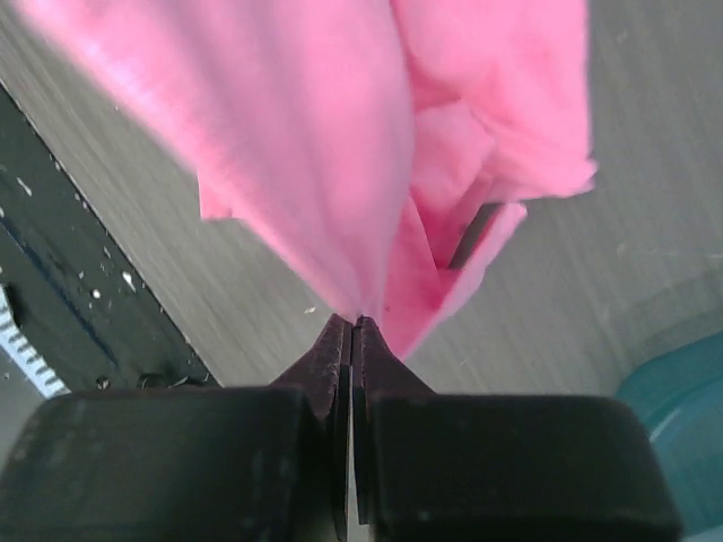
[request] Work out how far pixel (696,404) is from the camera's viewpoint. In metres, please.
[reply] The depth is 0.279 metres.
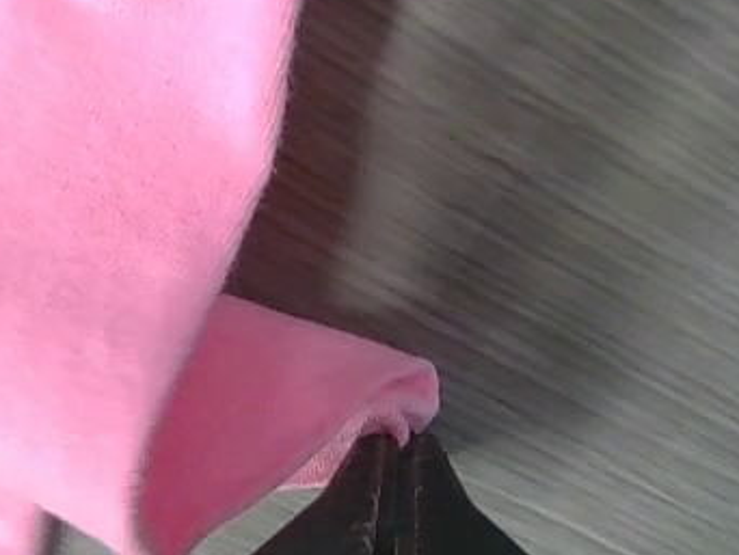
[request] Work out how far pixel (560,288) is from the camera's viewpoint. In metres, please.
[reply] The depth is 0.136 metres.
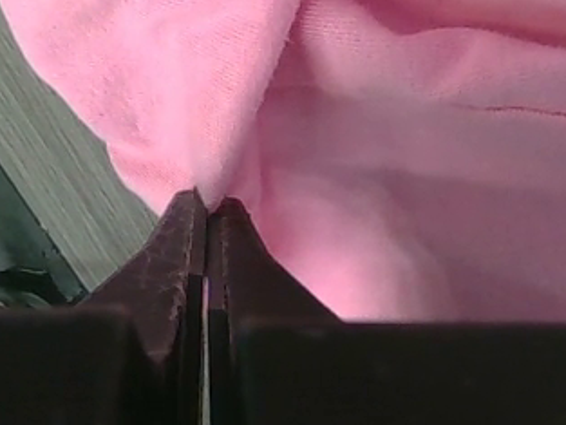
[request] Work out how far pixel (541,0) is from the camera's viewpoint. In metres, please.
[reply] The depth is 0.106 metres.
